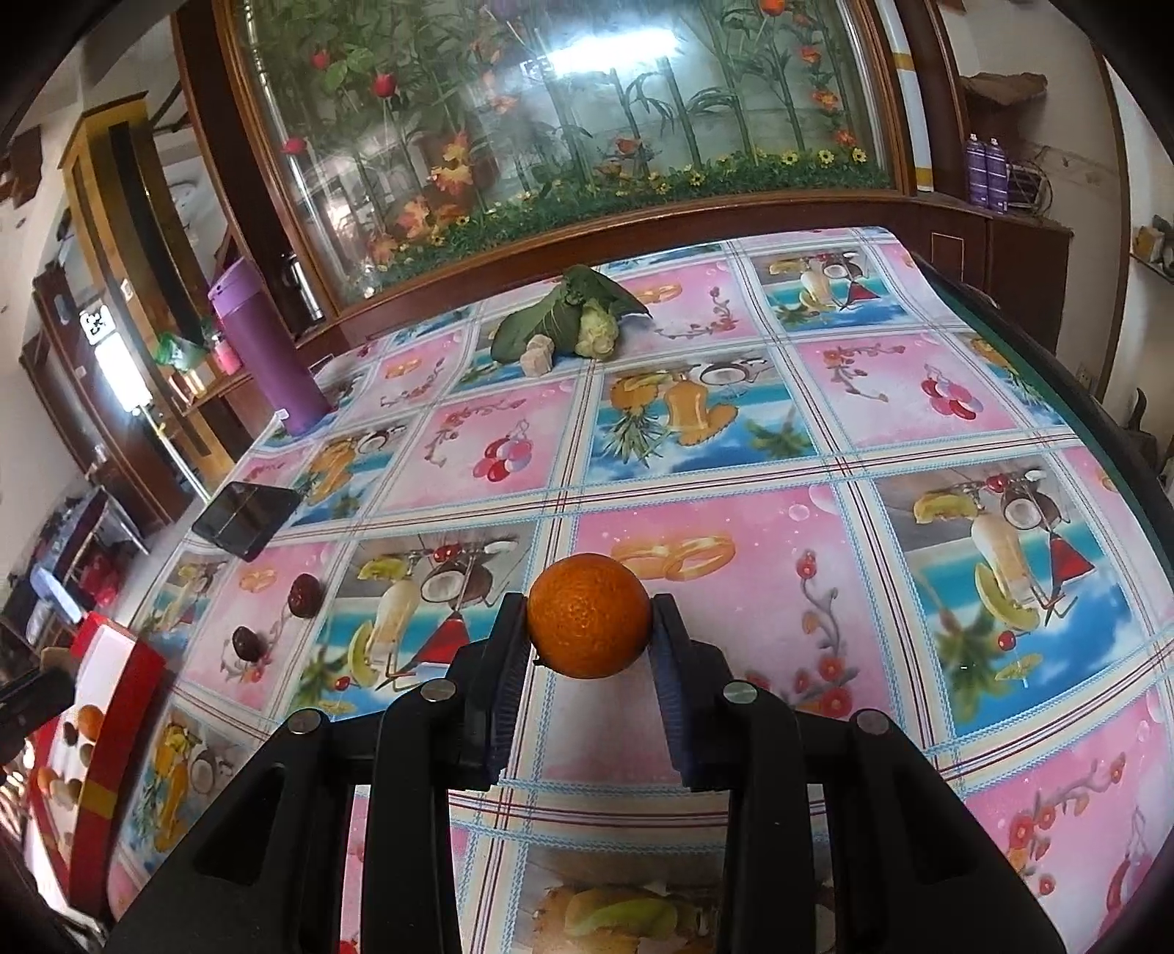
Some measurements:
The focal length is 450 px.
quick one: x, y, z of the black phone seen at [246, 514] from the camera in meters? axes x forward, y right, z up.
(0.324, -0.304, -0.022)
